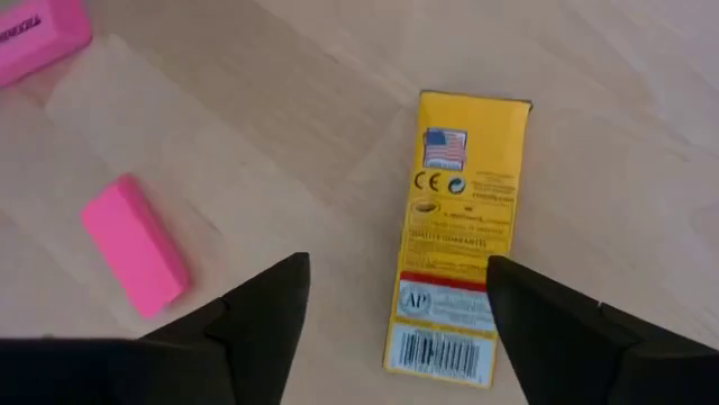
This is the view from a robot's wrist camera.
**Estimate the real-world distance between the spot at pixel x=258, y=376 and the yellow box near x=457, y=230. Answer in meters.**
Around 0.079 meters.

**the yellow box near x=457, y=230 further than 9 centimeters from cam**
yes

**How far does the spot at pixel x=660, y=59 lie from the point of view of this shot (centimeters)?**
About 12.6 centimeters from the camera.

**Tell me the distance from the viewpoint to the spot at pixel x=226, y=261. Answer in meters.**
0.147 meters from the camera.

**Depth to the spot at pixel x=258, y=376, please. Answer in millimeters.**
Estimated at 70 millimeters.

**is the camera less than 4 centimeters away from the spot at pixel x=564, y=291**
no

